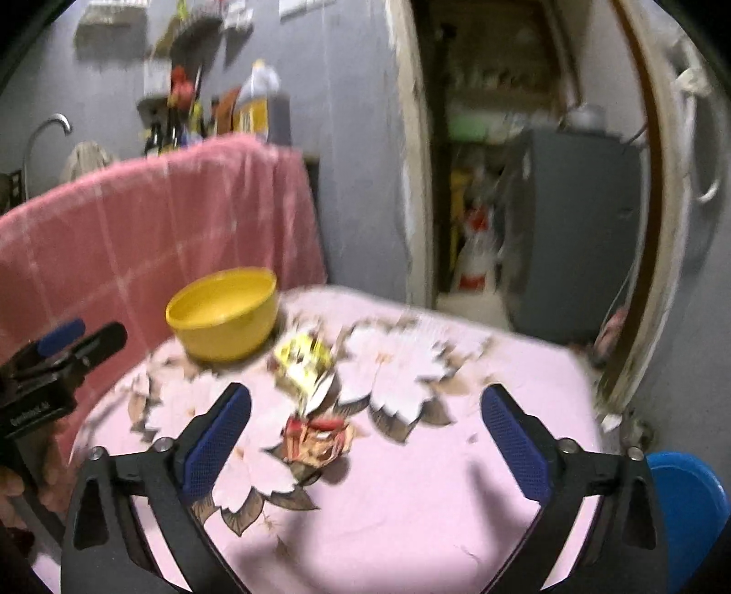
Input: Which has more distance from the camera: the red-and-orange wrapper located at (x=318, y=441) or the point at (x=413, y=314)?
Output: point at (x=413, y=314)
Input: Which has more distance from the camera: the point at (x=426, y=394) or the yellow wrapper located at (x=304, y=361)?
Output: yellow wrapper located at (x=304, y=361)
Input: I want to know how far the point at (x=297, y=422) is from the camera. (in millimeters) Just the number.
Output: 169
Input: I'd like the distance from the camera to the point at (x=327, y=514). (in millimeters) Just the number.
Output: 133
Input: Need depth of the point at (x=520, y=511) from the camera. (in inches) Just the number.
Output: 4.2
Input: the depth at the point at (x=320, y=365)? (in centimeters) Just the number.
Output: 22.5
